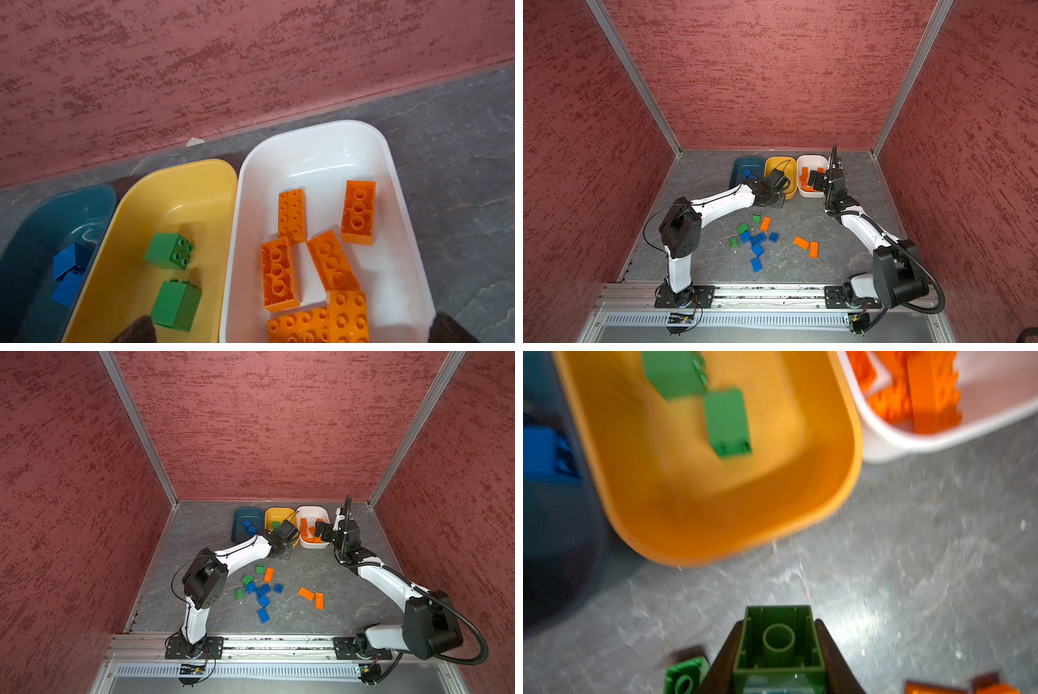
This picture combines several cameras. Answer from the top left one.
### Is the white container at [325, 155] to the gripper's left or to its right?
right

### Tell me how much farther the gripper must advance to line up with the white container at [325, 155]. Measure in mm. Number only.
259

